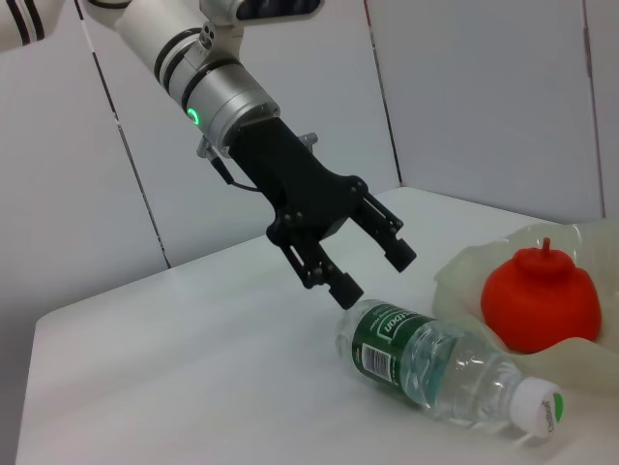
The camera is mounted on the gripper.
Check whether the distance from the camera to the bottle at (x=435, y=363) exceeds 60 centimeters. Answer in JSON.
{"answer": false}

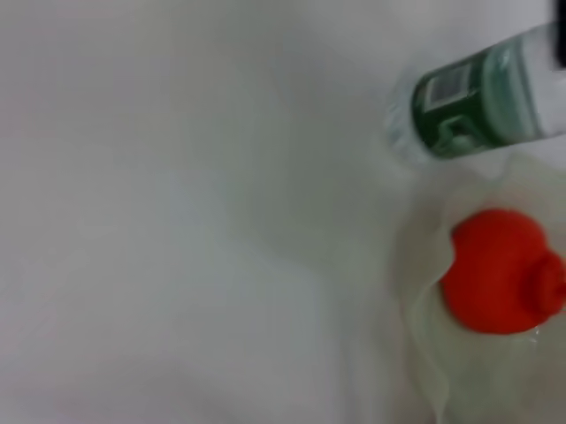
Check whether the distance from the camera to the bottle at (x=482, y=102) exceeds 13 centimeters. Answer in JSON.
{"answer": true}

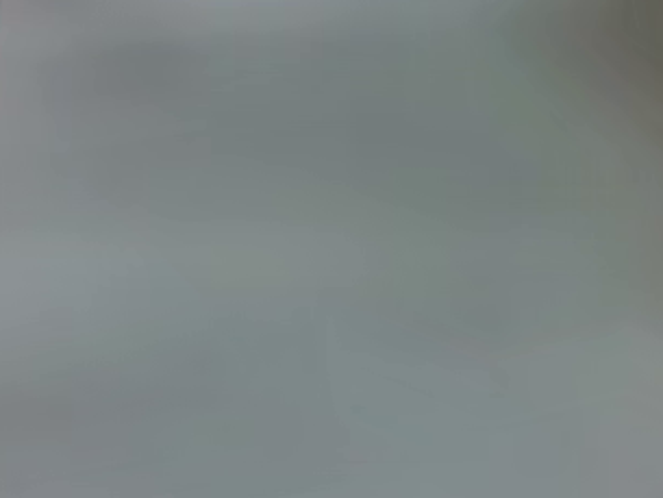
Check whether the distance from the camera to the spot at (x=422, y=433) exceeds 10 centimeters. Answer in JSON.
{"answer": true}

